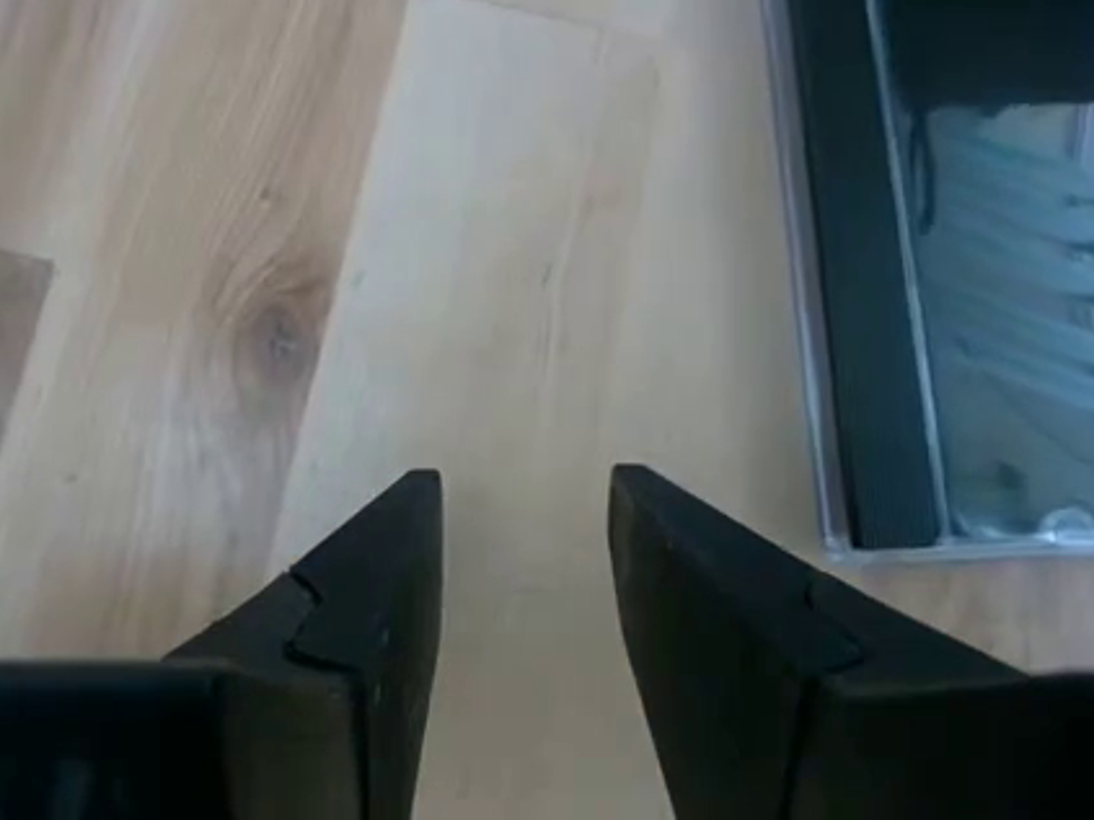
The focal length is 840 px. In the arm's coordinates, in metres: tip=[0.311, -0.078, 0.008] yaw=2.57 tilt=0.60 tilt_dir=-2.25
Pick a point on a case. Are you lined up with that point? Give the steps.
Case: pixel (1028, 29)
Going straight down, the gripper lands at: (515, 518)
Offset right in the picture: about 0.087 m
Offset up in the picture: about 0.081 m
Picture right, in the arm's axes = (cos(yaw), sin(yaw)) = (cos(2.57), sin(2.57)) = (-0.841, 0.541)
Picture up, in the arm's axes = (-sin(yaw), cos(yaw)) = (-0.541, -0.841)
Move = offset right * picture right + offset up * picture up = 0.087 * (-0.841, 0.541) + 0.081 * (-0.541, -0.841) = (-0.117, -0.021) m
Goal = tip + move = (0.311, -0.078) + (-0.117, -0.021) = (0.194, -0.099) m
Distance to move = sqrt((-0.117)^2 + (-0.021)^2) = 0.119 m
Lined up (within 0.02 m)? 0.119 >= 0.02, so no
